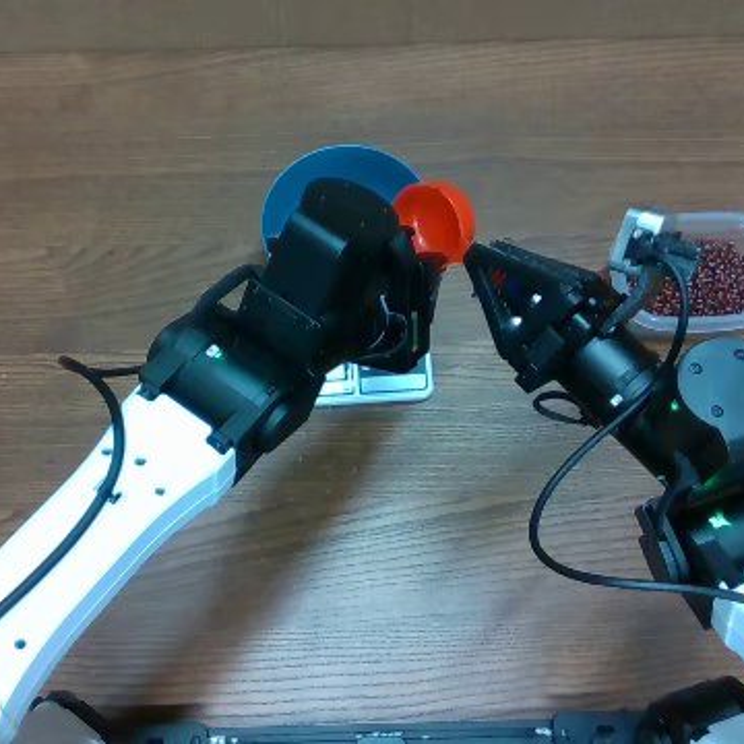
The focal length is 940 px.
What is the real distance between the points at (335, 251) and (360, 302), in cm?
6.0
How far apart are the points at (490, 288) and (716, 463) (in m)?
0.193
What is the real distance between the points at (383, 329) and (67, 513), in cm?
24.9
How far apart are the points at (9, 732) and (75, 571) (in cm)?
7.6
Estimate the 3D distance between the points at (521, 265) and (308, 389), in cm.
19.8
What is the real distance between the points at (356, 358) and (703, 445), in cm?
23.6
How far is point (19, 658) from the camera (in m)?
0.412
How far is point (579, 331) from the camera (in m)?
0.588
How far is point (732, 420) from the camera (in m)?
0.518
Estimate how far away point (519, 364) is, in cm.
63.3
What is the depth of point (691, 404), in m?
0.522
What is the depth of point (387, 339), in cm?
64.1
